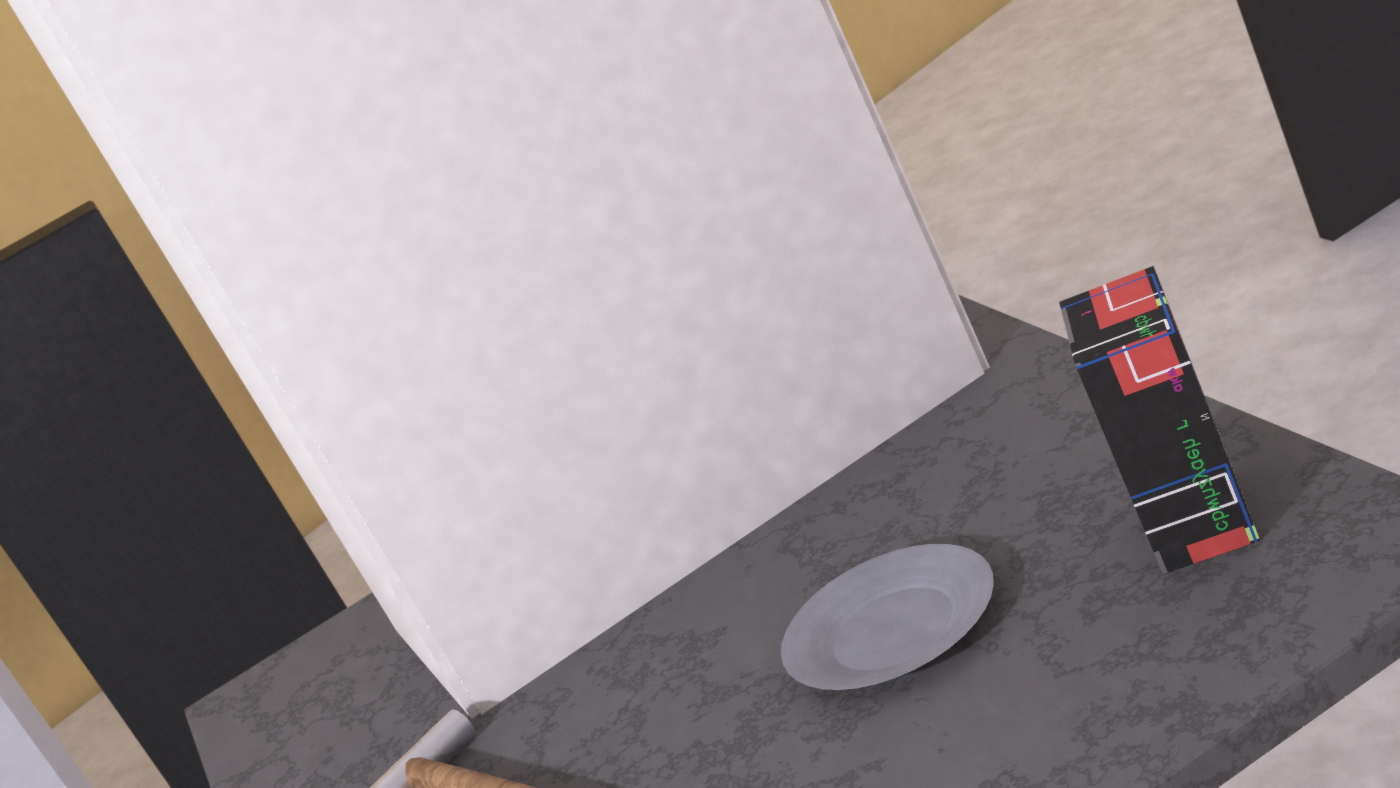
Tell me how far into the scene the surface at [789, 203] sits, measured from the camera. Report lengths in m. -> 1.55 m from the camera.
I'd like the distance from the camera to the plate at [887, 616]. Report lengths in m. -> 1.40 m from the camera.
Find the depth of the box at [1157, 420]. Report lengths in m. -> That's 1.25 m.
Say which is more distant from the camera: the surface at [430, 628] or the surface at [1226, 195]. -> The surface at [1226, 195] is deeper.
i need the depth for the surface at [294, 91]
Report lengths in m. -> It's roughly 1.38 m from the lens.
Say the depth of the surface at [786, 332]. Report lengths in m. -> About 1.57 m from the camera.
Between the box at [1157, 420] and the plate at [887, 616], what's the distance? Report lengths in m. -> They're about 0.25 m apart.
